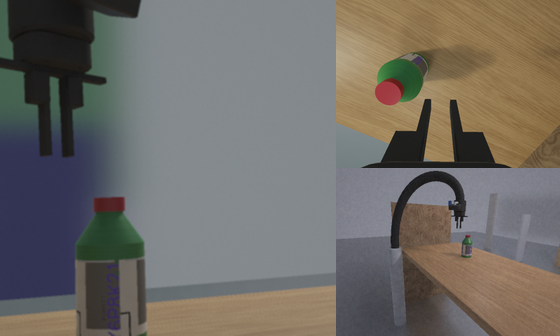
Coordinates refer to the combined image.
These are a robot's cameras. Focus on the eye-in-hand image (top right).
please estimate depth for the bottle at [401, 79]
A rough figure will do.
Answer: approximately 17 cm
What's the distance from my viewpoint to the point at [463, 91]? A rough figure will do.
Answer: approximately 31 cm
Please tell me the depth of the point at [547, 102] as seen from the camera. A rough figure will do.
Answer: approximately 32 cm
distance camera the point at [419, 88]
A rough figure will do.
Answer: approximately 20 cm
depth of the point at [516, 96]
A rough figure will do.
Answer: approximately 31 cm
which is nearer, the point at [514, 140] or the point at [375, 1]
Answer: the point at [375, 1]
